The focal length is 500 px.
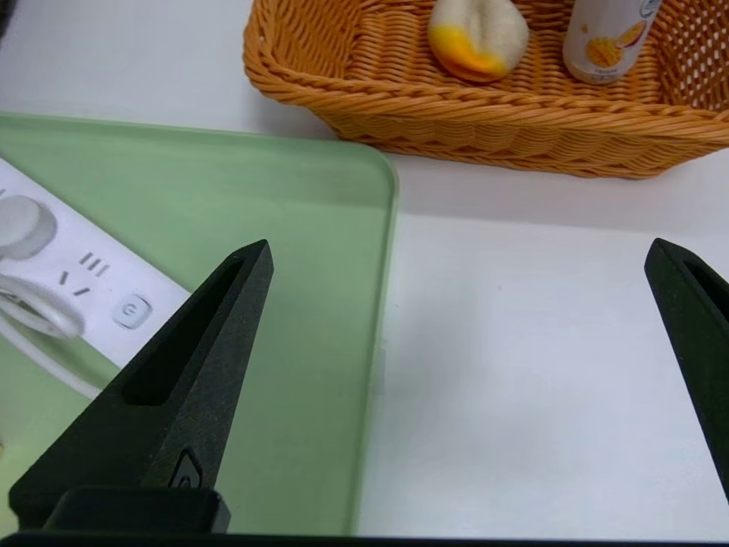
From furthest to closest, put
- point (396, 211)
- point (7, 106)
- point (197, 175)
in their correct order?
1. point (7, 106)
2. point (197, 175)
3. point (396, 211)

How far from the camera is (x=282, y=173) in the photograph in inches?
13.13

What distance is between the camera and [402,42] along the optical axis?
368 mm

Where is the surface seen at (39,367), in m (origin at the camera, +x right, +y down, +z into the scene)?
(-0.176, 0.051, 0.287)

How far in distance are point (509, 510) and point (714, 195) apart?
0.246 metres

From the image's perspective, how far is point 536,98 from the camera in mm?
236

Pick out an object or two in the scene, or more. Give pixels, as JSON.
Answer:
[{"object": "orange basket", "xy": [532, 129]}]

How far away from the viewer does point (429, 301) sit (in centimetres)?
29.0

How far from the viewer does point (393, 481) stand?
0.248 metres

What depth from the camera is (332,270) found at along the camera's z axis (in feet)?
0.987

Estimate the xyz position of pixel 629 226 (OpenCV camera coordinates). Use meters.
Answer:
(0.171, -0.030, 0.302)

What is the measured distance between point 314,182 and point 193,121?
0.349 ft

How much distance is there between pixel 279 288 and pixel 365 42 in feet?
0.658

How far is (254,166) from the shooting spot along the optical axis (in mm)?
337

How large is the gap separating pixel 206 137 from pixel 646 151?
278 millimetres

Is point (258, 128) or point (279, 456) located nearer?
point (279, 456)

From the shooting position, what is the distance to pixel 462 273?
0.975 ft

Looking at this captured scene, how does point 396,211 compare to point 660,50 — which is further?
point 660,50
